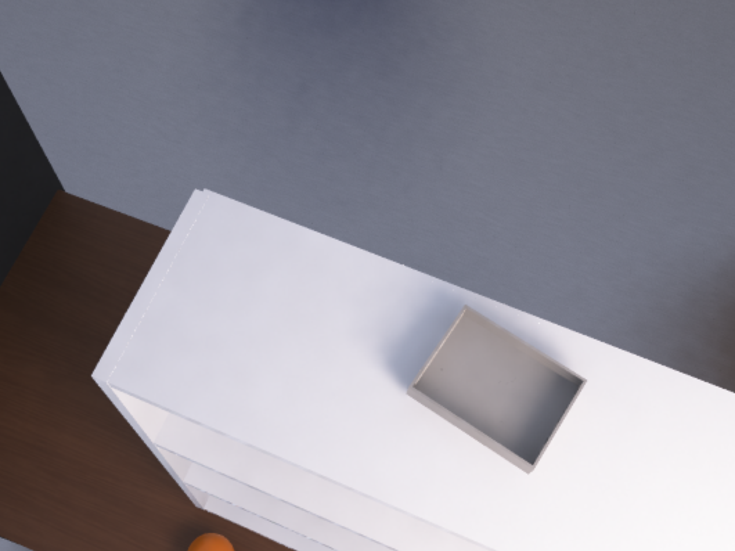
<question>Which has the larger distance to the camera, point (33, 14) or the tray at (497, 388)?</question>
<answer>point (33, 14)</answer>
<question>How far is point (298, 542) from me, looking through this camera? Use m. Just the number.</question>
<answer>1.172</answer>
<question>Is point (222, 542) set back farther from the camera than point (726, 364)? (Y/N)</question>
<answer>N.</answer>
